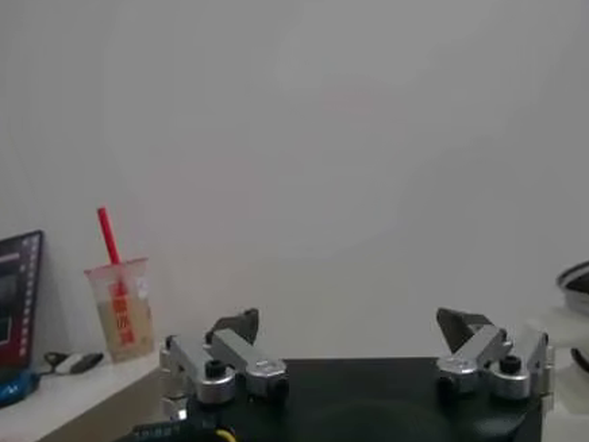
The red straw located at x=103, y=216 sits 689 mm from the camera.
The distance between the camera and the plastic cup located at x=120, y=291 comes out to 652 mm.
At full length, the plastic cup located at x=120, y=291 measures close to 137 mm.
